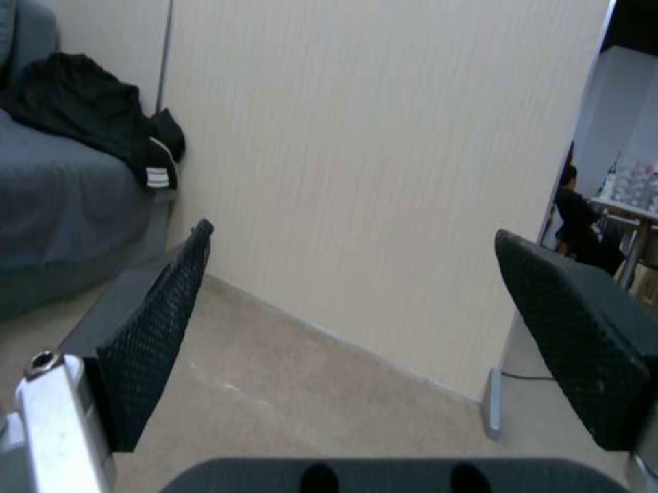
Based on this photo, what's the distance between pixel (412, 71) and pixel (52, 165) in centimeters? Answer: 93.5 cm
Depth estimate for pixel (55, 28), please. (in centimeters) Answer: 117.5 cm
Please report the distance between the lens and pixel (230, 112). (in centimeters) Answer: 112.1 cm
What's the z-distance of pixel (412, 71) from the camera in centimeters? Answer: 100.0 cm
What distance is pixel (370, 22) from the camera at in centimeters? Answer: 100.3 cm
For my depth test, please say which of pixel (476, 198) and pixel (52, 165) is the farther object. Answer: pixel (476, 198)
